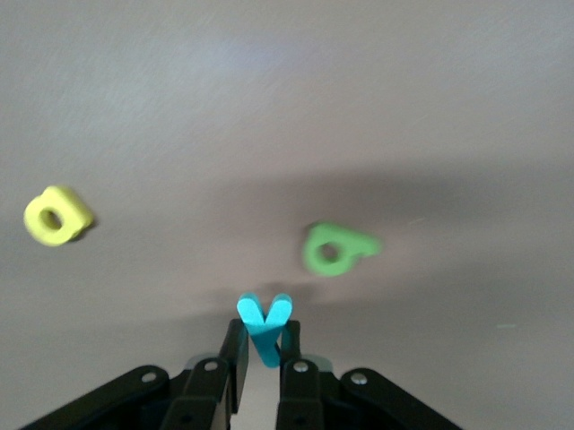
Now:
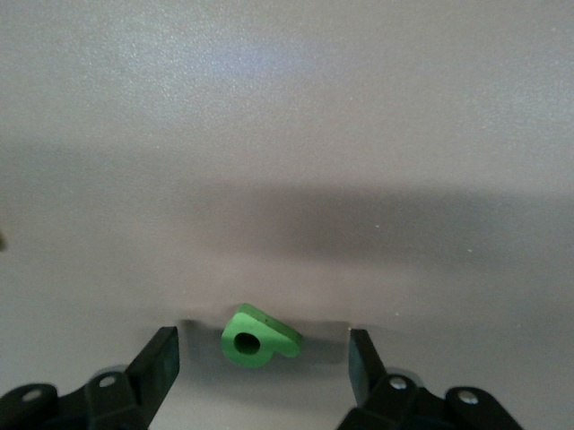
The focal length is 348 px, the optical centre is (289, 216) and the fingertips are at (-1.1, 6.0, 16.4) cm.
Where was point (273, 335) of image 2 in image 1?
[353, 239]
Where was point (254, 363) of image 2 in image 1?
[342, 268]
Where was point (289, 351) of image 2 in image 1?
[372, 249]
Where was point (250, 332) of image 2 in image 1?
[332, 240]
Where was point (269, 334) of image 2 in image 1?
[350, 239]
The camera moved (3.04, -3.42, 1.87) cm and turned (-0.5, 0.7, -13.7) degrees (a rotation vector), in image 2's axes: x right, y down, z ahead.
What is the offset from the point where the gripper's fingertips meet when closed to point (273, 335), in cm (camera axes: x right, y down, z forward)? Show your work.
Same point in image 1: (353, 239)
Lens distortion: small
Corrected for the turn = (353, 239) rotated by (0.5, -0.7, 13.7) degrees = (342, 250)
Shift in y = 250 − 335 = -85 px
Pixels from centre = 250 − 216 = 34 px
Depth = (focal length × move down − pixels from centre × move ahead) ÷ shift = (348 × (-3.42) − 34 × 1.87) ÷ (-85) = (-1190.16 − 63.58) ÷ (-85) = -1253.74 ÷ (-85) = 14.7 cm
Right of the camera = (x − centre x) × depth ÷ focal length = (273 − 289) × 14.7 ÷ 348 = -0.7 cm
Down from the camera = (y − centre y) × depth ÷ focal length = (335 − 216) × 14.7 ÷ 348 = 5.0 cm
Offset = (right, down, depth) − fingertips = (-0.7, 5.0, 14.7) − (-1.1, 6.0, 16.4) = (0.4, -1.0, -1.7) cm
Is that point where the fingertips would close? maybe
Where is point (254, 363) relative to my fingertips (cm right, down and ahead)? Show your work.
Same point in image 1: (342, 268)
Lens distortion: small
Corrected for the turn = (342, 268) rotated by (0.5, -0.7, 13.7) degrees = (324, 275)
Shift in y = 275 − 363 = -88 px
Pixels from centre = 275 − 216 = 59 px
Depth = (focal length × move down − pixels from centre × move ahead) ÷ shift = (348 × (-3.42) − 59 × 1.87) ÷ (-88) = (-1190.16 − 110.33) ÷ (-88) = -1300.49 ÷ (-88) = 14.8 cm
Right of the camera = (x − centre x) × depth ÷ focal length = (254 − 289) × 14.8 ÷ 348 = -1.5 cm
Down from the camera = (y − centre y) × depth ÷ focal length = (363 − 216) × 14.8 ÷ 348 = 6.3 cm
Offset = (right, down, depth) − fingertips = (-1.5, 6.3, 14.8) − (-1.1, 6.0, 16.4) = (-0.4, 0.3, -1.6) cm
Is that point where the fingertips would close? yes
